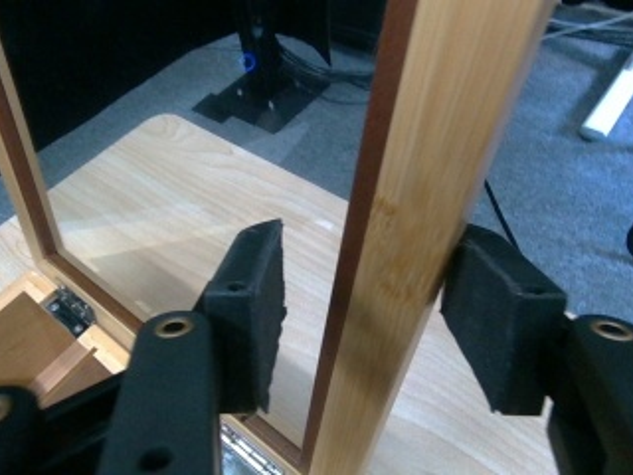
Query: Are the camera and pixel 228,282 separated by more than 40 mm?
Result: Yes.
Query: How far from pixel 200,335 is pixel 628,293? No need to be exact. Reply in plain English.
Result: The vector from pixel 628,293 to pixel 200,335 has a length of 1118 mm.
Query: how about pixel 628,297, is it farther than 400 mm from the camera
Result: Yes.
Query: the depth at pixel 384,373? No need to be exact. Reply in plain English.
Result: The depth of pixel 384,373 is 104 mm.
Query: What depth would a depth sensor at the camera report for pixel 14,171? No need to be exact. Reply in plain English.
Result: The z-distance from the camera to pixel 14,171 is 217 mm.
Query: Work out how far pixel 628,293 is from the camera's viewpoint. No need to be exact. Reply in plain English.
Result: The range from the camera to pixel 628,293 is 929 mm.
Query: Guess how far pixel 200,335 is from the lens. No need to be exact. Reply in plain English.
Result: Looking through the camera, pixel 200,335 is about 66 mm away.
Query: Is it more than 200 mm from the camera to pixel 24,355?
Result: Yes.
